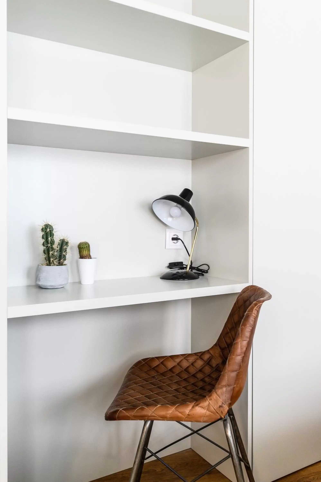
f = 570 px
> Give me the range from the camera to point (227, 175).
It's roughly 2.32 m from the lens.
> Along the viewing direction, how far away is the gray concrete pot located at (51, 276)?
Somewhere near 2.06 m.
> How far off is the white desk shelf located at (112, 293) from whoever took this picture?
The white desk shelf located at (112, 293) sits about 1.99 m away.
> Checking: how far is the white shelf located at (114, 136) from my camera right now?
The depth is 2.00 m.
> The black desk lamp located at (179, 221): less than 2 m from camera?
no
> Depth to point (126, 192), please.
About 2.37 m.
